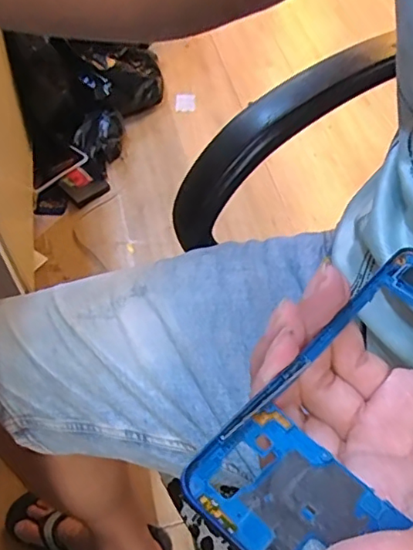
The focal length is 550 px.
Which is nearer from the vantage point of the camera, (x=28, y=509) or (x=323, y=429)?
(x=323, y=429)

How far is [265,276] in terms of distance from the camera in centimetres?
45.0

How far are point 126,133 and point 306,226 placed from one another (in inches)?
20.84

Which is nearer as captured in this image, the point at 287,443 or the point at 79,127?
the point at 287,443

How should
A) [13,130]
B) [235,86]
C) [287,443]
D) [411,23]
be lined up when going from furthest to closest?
[235,86]
[13,130]
[411,23]
[287,443]

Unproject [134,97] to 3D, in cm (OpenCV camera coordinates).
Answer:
(-18.5, -45.5, 149.7)

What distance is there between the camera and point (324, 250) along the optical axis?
45.5cm

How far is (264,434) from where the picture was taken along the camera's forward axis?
182 mm

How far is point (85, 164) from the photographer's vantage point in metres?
1.403

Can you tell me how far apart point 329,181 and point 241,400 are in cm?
106.1

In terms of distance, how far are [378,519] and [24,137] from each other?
4.125 feet

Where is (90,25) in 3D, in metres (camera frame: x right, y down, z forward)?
(-0.072, -0.155, 0.366)

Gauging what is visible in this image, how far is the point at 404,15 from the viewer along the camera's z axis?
0.282m

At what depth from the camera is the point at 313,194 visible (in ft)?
4.493

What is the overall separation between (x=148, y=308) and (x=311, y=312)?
260 mm

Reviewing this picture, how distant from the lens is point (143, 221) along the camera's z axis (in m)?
1.318

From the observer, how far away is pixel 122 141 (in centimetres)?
146.6

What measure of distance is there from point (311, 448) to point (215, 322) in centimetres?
25.4

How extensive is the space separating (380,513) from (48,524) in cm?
81.3

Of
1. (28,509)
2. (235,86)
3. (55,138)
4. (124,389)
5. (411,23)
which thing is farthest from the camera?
(235,86)

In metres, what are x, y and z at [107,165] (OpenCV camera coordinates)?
(-0.247, -0.270, 1.436)

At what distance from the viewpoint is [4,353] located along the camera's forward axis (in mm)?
473

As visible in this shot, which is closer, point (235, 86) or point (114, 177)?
point (114, 177)
